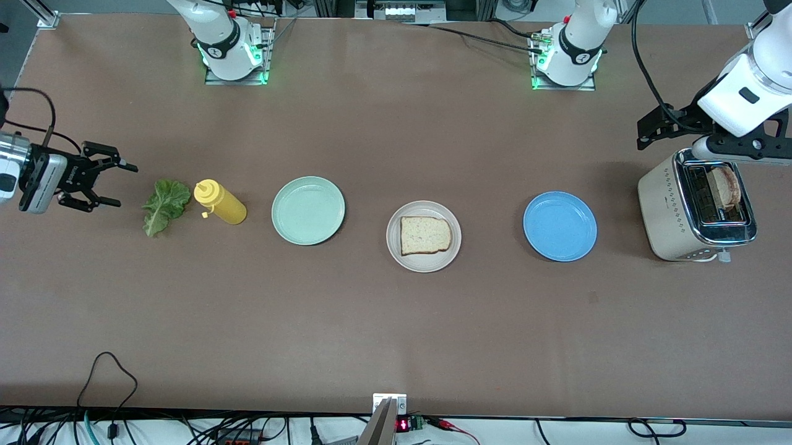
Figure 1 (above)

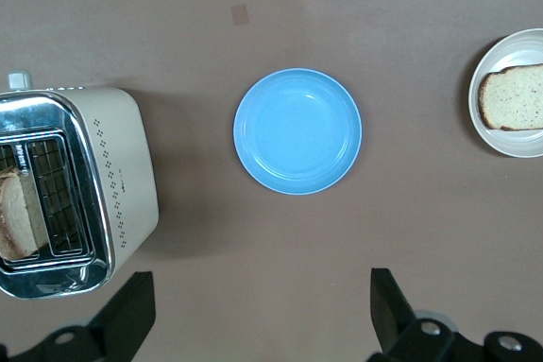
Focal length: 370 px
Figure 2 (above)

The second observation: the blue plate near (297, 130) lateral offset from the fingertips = right 2.5 cm
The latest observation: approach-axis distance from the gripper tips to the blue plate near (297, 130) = 42.6 cm
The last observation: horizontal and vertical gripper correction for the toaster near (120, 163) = left 21.1 cm, up 0.2 cm
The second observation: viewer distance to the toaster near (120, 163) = 48.0 cm
